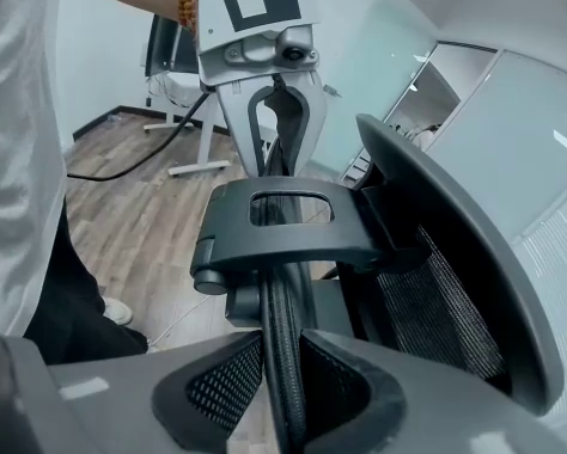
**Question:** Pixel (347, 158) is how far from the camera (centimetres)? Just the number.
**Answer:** 291.0

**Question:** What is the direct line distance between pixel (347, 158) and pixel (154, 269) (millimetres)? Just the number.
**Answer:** 3053

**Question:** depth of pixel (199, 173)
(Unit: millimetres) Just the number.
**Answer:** 1780

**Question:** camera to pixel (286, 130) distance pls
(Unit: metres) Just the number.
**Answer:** 0.192

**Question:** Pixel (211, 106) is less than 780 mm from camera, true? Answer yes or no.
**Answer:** No.

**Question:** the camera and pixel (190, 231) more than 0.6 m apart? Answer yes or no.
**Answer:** Yes.

